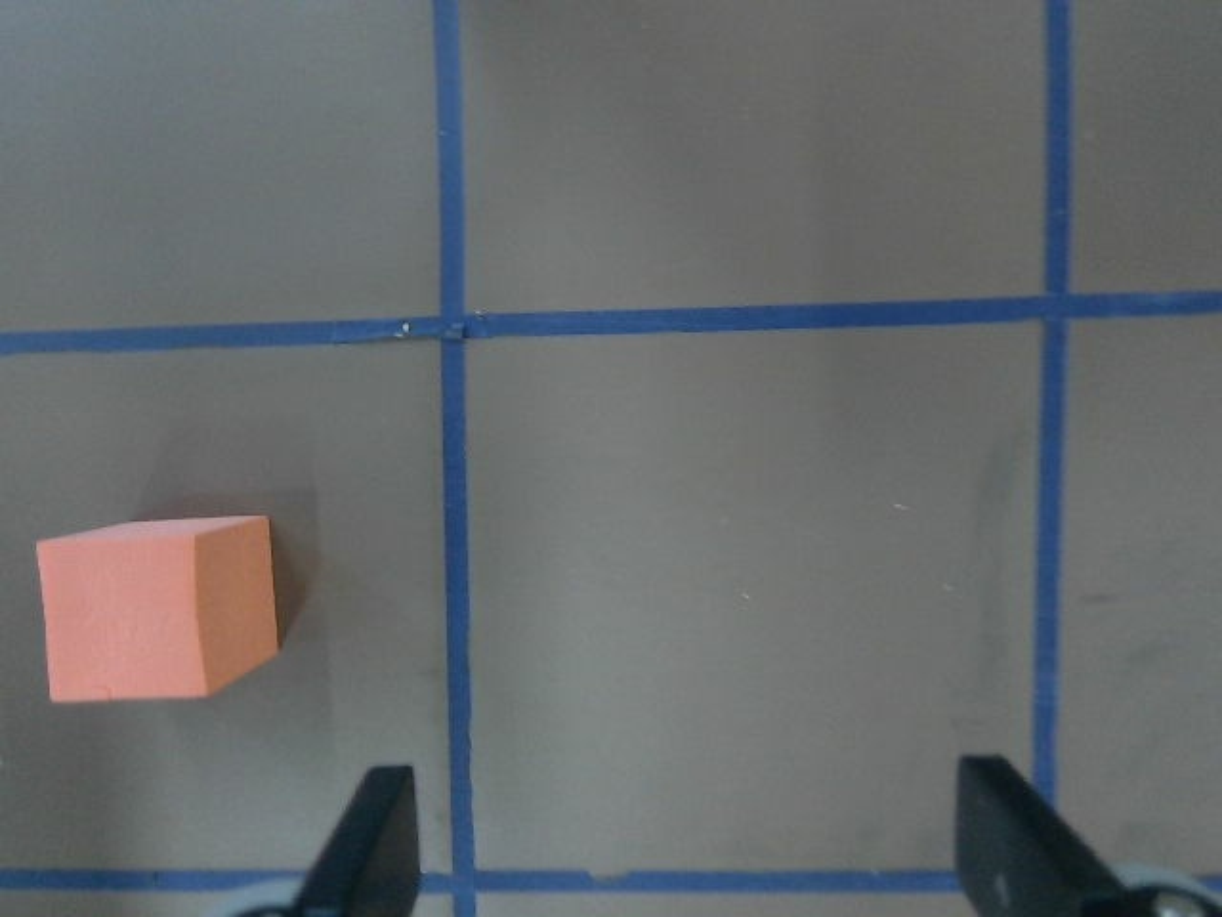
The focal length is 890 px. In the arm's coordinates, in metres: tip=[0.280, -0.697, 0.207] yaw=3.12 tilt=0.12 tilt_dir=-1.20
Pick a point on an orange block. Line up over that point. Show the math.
Orange block: at (159, 610)
Spot straight below the gripper: (673, 605)
Error right in the picture ≈ -0.184 m
Error up in the picture ≈ 0.010 m
Picture right, in the arm's axes = (cos(yaw), sin(yaw)) = (cos(3.12), sin(3.12)) = (-1.000, 0.022)
Picture up, in the arm's axes = (-sin(yaw), cos(yaw)) = (-0.022, -1.000)
Move = error right × picture right + error up × picture up = -0.184 × (-1.000, 0.022) + 0.010 × (-0.022, -1.000) = (0.184, -0.014) m
Target = tip + move = (0.280, -0.697) + (0.184, -0.014) = (0.464, -0.711) m
Distance to move = √(0.184² + (-0.014)²) = 0.185 m
Lined up already (within 0.02 m)? 0.185 ≥ 0.02, so no
